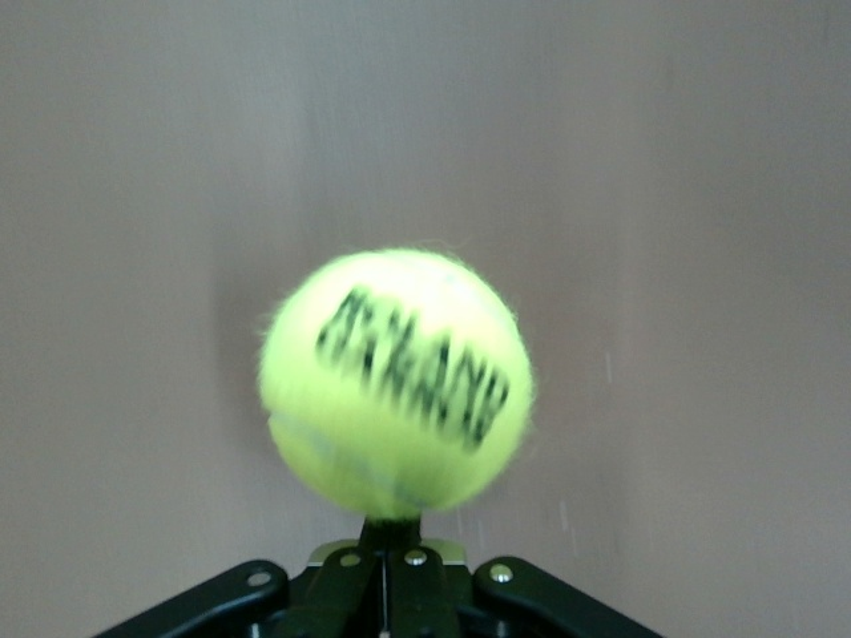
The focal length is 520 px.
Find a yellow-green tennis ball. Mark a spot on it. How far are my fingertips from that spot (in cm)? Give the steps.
Where the fingertips would meet: at (397, 519), depth ≈ 16.4 cm
Yellow-green tennis ball: at (396, 388), depth ≈ 11.8 cm
Ahead = object depth − fingertip depth = 11.8 − 16.4 = -4.6 cm
Right of the fingertips ≈ 0.3 cm
Down from the fingertips ≈ -4.8 cm
Straight-line distance = √(ahead² + right² + down²) = √((-4.6)² + 0.3² + (-4.8)²) = 6.7 cm
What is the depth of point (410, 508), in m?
0.13
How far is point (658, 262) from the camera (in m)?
0.17
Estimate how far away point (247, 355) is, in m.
0.17
